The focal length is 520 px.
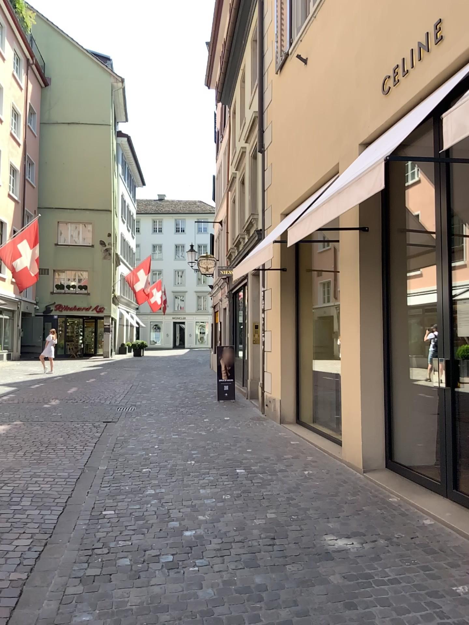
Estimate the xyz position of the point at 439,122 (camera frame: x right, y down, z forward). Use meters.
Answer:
(1.08, -1.00, 2.76)

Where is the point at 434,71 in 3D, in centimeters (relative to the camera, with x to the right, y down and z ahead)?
(160, -192, 418)

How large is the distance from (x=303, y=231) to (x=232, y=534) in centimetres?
256

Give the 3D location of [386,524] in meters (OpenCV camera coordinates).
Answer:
(1.14, 1.62, 3.94)

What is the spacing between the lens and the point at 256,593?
2977mm

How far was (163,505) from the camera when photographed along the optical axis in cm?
445

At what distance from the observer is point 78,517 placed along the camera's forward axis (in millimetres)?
4195

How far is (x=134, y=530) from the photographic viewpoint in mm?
3943

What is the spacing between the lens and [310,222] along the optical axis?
14.8 feet

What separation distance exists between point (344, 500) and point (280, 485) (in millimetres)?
660

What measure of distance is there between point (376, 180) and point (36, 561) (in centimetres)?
347

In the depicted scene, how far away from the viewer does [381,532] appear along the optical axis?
3805 millimetres

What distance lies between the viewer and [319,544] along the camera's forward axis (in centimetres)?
361

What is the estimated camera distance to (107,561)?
344 centimetres

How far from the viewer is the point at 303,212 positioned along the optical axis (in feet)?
15.4
